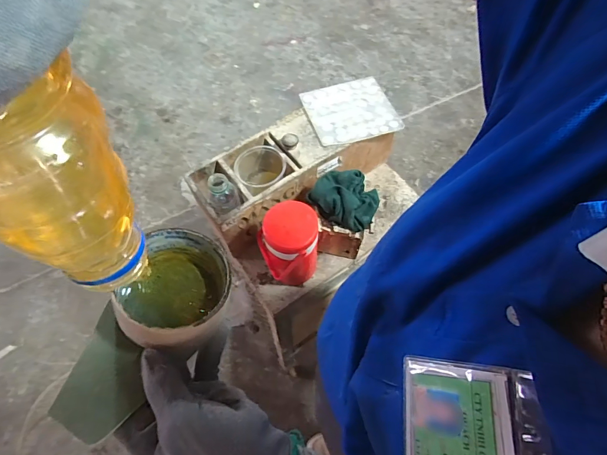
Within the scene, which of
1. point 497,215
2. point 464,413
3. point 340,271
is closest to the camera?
point 464,413

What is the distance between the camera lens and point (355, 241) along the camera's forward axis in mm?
780

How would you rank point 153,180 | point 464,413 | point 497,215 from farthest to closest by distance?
point 153,180 → point 497,215 → point 464,413

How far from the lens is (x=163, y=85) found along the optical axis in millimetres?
1991

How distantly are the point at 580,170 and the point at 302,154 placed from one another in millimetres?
637

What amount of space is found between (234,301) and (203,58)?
172.3 cm

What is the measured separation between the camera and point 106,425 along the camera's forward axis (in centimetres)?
23.6

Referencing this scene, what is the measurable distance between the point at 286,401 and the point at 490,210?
1185 mm

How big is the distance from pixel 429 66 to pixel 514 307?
7.350 feet

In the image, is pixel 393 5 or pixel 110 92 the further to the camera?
pixel 393 5

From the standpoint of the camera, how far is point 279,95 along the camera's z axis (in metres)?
1.934

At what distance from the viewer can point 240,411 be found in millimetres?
255

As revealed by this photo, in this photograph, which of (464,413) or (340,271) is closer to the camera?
(464,413)

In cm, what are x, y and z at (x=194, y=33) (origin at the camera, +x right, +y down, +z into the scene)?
(-67.1, -119.5, 221.8)

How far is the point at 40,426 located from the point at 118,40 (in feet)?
6.785

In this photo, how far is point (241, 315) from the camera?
1.019 metres

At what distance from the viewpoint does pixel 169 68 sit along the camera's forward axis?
2.050 meters

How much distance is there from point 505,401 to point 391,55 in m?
2.296

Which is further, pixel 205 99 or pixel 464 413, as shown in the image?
pixel 205 99

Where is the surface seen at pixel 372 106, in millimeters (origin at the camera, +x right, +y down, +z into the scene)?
(167, -293, 869)

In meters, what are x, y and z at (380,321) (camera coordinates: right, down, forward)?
(0.067, 0.082, 0.312)

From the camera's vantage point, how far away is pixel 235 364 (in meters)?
1.296

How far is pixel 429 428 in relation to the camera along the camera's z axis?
0.729 ft
